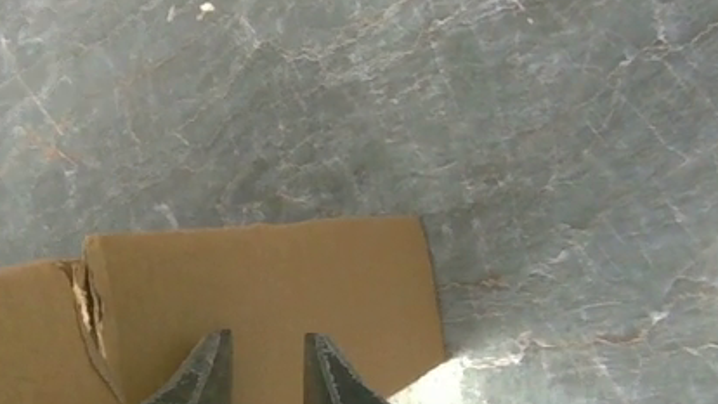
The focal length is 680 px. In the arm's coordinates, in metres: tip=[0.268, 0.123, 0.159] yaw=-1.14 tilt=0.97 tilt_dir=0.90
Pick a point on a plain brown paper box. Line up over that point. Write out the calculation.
Plain brown paper box: at (7, 366)
Spot straight below the gripper: (472, 291)
Error right in the image ≈ -0.024 m
Error up in the image ≈ 0.001 m
Image right, in the arm's axes = (cos(yaw), sin(yaw)) = (cos(-1.14), sin(-1.14)) = (0.418, -0.909)
Image up, in the arm's axes = (-sin(yaw), cos(yaw)) = (0.909, 0.418)
Move = error right * image right + error up * image up = -0.024 * (0.418, -0.909) + 0.001 * (0.909, 0.418) = (-0.009, 0.022) m
New position = tip + move = (0.268, 0.123) + (-0.009, 0.022) = (0.259, 0.145) m
Distance to move = sqrt((-0.009)^2 + 0.022^2) = 0.024 m
Lined up before the move (within 0.02 m)? 0.024 >= 0.02, so no
